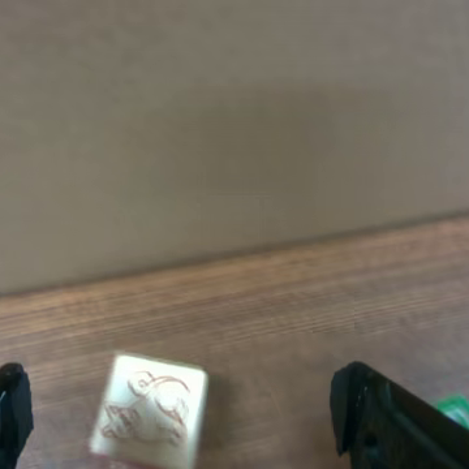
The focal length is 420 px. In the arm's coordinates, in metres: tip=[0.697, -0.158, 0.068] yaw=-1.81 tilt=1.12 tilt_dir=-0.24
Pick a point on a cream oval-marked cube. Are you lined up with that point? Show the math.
Cream oval-marked cube: pixel (149, 424)
Spot straight below the gripper: (183, 436)
Error right in the image ≈ -0.011 m
Error up in the image ≈ 0.003 m
Image right, in the arm's axes = (cos(yaw), sin(yaw)) = (cos(-1.81), sin(-1.81)) = (-0.237, -0.972)
Image up, in the arm's axes = (-sin(yaw), cos(yaw)) = (0.972, -0.237)
Move = error right × image right + error up × image up = -0.011 × (-0.237, -0.972) + 0.003 × (0.972, -0.237) = (0.006, 0.010) m
Target = tip + move = (0.697, -0.158) + (0.006, 0.010) = (0.703, -0.148) m
Distance to move = √(0.006² + 0.010²) = 0.012 m
Lined up (within 0.02 m)? 0.012 < 0.02, so yes
